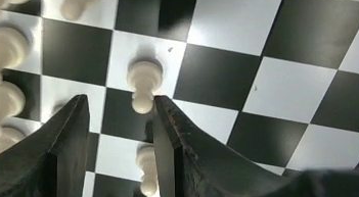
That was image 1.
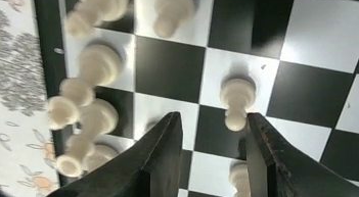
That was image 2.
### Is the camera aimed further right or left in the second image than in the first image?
left

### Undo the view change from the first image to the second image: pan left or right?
right

